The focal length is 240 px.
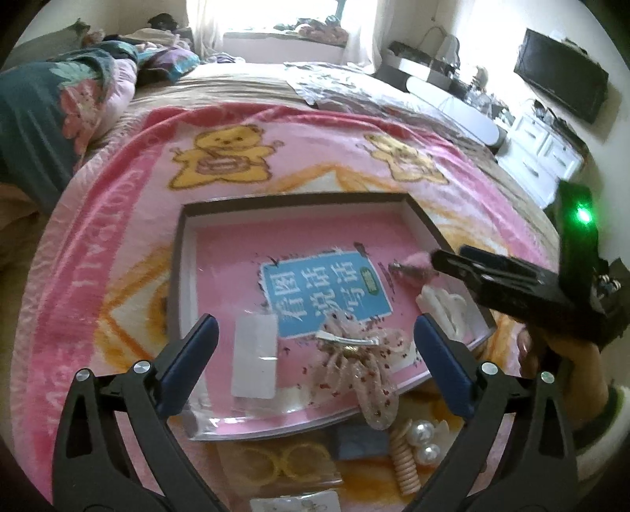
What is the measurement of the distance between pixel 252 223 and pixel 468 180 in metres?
0.53

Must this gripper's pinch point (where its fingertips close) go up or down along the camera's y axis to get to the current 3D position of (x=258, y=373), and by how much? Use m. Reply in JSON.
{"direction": "down", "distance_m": 0.057}

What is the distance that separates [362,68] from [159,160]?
8.494ft

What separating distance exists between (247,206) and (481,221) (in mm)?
429

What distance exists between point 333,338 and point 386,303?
9.3 centimetres

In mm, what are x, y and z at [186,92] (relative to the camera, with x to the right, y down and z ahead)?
(-462, -572, 645)

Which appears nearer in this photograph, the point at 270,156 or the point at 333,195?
the point at 333,195

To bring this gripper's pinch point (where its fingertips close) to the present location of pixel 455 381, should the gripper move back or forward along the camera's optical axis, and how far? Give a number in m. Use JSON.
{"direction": "back", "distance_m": 0.062}

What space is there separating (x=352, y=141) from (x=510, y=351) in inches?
19.18

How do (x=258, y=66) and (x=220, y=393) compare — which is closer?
(x=220, y=393)

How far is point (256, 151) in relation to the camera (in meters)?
0.40

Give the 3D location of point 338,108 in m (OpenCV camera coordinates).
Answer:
(0.069, -0.401, 0.595)

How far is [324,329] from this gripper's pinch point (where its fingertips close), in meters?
0.06

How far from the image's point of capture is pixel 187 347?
8.1 cm

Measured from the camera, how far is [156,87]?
676 millimetres

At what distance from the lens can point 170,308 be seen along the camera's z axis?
162 millimetres

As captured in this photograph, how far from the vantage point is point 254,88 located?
27.91 inches

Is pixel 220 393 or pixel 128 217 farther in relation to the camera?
pixel 128 217

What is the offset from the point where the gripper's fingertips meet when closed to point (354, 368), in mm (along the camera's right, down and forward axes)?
(28, 46, 22)

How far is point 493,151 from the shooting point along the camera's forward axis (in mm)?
1245

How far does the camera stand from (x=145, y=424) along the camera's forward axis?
4.0 centimetres

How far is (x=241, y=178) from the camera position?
338 mm

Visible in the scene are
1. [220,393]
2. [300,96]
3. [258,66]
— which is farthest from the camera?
[258,66]

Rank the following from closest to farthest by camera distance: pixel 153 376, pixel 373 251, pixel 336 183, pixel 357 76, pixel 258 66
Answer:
pixel 153 376, pixel 373 251, pixel 336 183, pixel 258 66, pixel 357 76

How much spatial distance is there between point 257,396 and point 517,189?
96.6 cm

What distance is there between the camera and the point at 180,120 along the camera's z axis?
40.3cm

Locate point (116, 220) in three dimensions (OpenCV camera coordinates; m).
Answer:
(-0.269, -0.041, 0.247)
